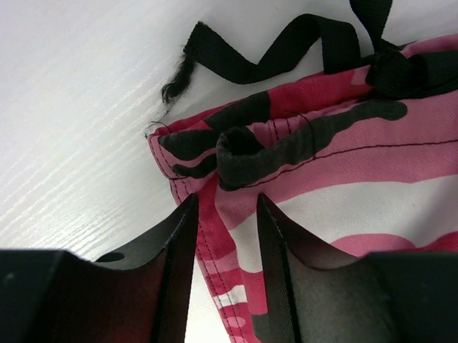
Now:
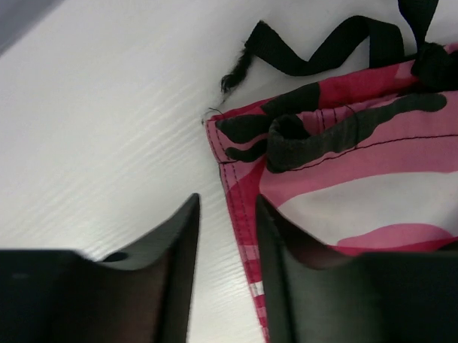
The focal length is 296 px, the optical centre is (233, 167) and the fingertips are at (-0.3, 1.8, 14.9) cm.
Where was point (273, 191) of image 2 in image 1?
[228, 207]
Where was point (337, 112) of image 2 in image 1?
[290, 122]
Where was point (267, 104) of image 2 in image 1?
[212, 117]
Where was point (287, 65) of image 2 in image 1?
[233, 71]
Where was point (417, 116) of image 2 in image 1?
[377, 124]
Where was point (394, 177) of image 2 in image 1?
[356, 187]
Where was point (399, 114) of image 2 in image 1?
[358, 122]
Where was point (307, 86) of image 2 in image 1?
[255, 95]
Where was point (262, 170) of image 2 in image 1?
[216, 186]
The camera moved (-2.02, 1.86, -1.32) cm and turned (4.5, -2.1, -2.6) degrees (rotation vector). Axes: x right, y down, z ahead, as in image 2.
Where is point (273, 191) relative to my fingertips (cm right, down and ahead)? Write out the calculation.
Same point in image 1: (228, 207)
Lens distortion: small
Without the rotation = (228, 207) rotated by (-4.5, 2.1, 2.6) degrees = (236, 231)
Shift in y = 231 − 191 = 40 px
Pixels from centre = 231 − 167 = 64 px
Depth = (focal length × move down − pixels from centre × move ahead) ÷ shift = (296 × 1.86 − 64 × (-1.32)) ÷ 40 = (550.56 − (-84.48)) ÷ 40 = 635.04 ÷ 40 = 15.9 cm
Right of the camera = (x − centre x) × depth ÷ focal length = (273 − 233) × 15.9 ÷ 296 = 2.1 cm
Down from the camera = (y − centre y) × depth ÷ focal length = (191 − 167) × 15.9 ÷ 296 = 1.3 cm
From the fingertips = (right, down, depth) − fingertips = (2.1, 1.3, 15.9) − (-0.3, 1.8, 14.9) = (2.4, -0.5, 1.0) cm
Between the fingers? maybe
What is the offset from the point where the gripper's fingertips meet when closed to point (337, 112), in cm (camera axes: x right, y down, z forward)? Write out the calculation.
Same point in image 1: (290, 122)
Lens distortion: small
Without the rotation = (290, 122) rotated by (-4.5, 2.1, 2.6) degrees = (302, 148)
Shift in y = 148 − 112 = 36 px
Pixels from centre = 148 − 167 = -19 px
Depth = (focal length × move down − pixels from centre × move ahead) ÷ shift = (296 × 1.86 − (-19) × (-1.32)) ÷ 36 = (550.56 − 25.08) ÷ 36 = 525.48 ÷ 36 = 14.6 cm
Right of the camera = (x − centre x) × depth ÷ focal length = (337 − 233) × 14.6 ÷ 296 = 5.1 cm
Down from the camera = (y − centre y) × depth ÷ focal length = (112 − 167) × 14.6 ÷ 296 = -2.7 cm
From the fingertips = (right, down, depth) − fingertips = (5.1, -2.7, 14.6) − (-0.3, 1.8, 14.9) = (5.4, -4.5, -0.3) cm
Between the fingers? no
